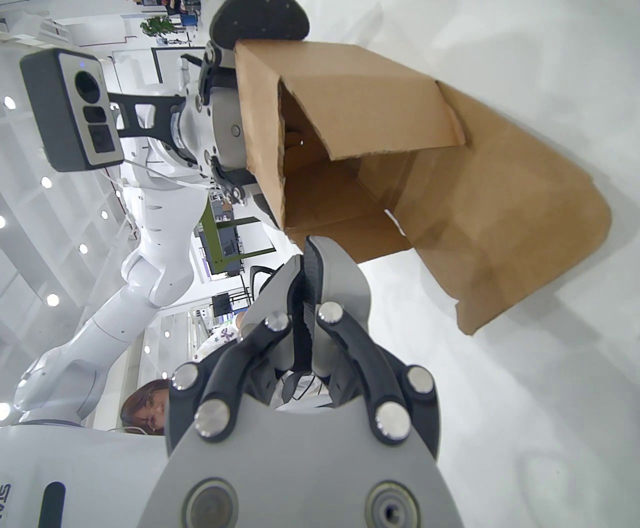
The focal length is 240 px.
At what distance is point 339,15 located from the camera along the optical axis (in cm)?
16.2

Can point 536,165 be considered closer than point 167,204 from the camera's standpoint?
Yes

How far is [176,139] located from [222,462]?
241 millimetres

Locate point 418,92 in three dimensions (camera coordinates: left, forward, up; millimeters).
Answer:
(-48, 105, 70)

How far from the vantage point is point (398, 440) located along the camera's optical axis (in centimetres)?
5.2

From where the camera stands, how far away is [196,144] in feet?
0.66

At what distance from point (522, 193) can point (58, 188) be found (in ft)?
21.18

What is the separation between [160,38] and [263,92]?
20.749 feet

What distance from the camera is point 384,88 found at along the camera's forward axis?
10.0 centimetres

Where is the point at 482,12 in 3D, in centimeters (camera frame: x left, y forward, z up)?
(-6.7, 8.5, 9.3)

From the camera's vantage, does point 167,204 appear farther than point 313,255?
Yes

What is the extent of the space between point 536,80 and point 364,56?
8.1 centimetres

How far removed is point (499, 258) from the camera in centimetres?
10.2

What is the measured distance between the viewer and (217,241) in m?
1.04

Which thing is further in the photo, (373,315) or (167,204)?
(167,204)

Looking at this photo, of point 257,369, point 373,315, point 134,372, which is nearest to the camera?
point 257,369

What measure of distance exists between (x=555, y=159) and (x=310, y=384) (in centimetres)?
84.4

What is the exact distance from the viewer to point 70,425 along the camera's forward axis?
331 millimetres

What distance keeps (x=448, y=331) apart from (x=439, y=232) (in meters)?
0.07

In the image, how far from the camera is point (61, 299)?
383.3 centimetres

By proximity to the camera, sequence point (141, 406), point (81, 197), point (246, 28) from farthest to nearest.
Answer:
point (81, 197), point (141, 406), point (246, 28)

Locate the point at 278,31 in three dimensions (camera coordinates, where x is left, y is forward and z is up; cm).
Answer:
(2.0, 13.0, 12.2)

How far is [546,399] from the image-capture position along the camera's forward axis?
0.10 meters
